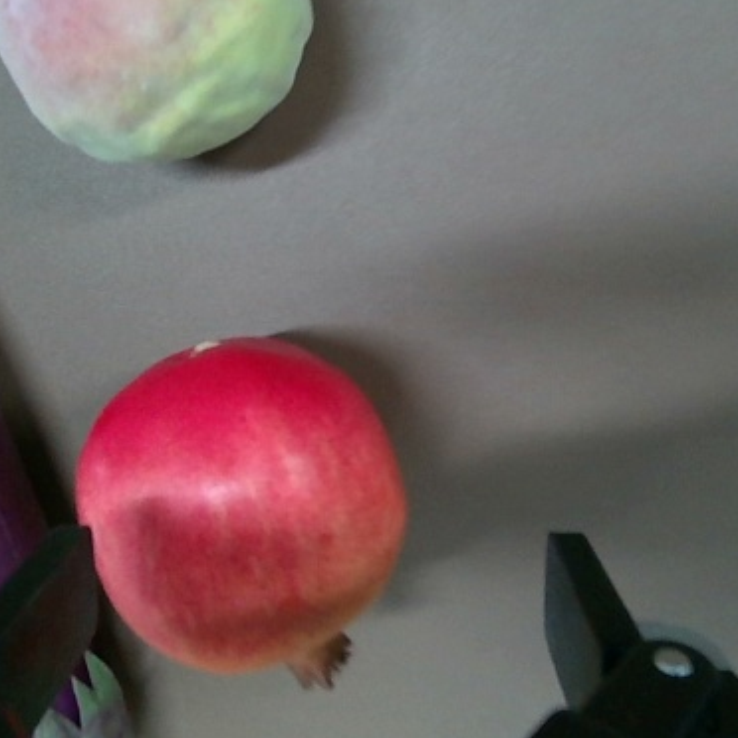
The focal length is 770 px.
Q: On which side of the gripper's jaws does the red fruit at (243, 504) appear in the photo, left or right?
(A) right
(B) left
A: B
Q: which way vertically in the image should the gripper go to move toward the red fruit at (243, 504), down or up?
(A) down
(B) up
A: B
